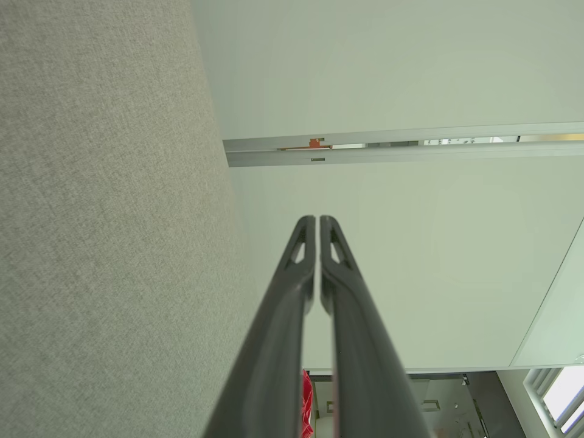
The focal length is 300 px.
<question>Kindly provide the distance between the point at (41,401) and the point at (38,322). [cm]</question>
<answer>4.1</answer>
<question>I'd like the distance from the camera to the point at (490,221). [cm]</question>
<answer>80.3</answer>
<question>Compute the depth of the point at (26,383) in camera coordinates. [cm]</question>
<answer>14.8</answer>
<question>Please tell me the depth of the point at (41,401) as seen from the camera. [cm]</question>
<answer>15.5</answer>
